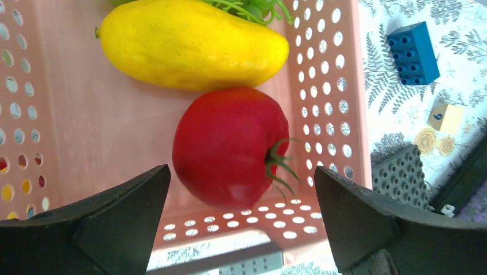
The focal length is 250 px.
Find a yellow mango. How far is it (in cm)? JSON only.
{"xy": [189, 43], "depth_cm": 14.2}
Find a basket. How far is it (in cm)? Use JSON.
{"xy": [333, 85], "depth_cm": 16.9}
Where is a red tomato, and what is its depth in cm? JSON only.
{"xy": [229, 146], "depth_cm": 13.4}
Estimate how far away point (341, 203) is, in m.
0.109
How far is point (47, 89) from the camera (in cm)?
17.2
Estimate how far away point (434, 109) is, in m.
0.313
